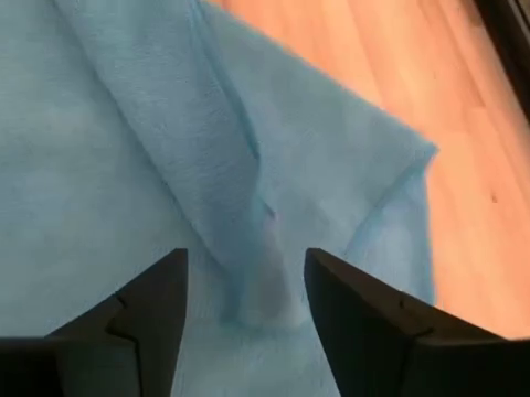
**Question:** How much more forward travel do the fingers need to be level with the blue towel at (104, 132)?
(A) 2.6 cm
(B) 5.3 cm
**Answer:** (B) 5.3 cm

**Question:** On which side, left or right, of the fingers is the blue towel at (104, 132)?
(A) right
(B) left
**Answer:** (B) left

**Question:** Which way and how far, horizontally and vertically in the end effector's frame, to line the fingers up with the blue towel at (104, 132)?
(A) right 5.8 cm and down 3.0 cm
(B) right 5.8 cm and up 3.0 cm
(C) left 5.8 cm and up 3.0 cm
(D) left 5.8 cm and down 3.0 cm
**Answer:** (C) left 5.8 cm and up 3.0 cm

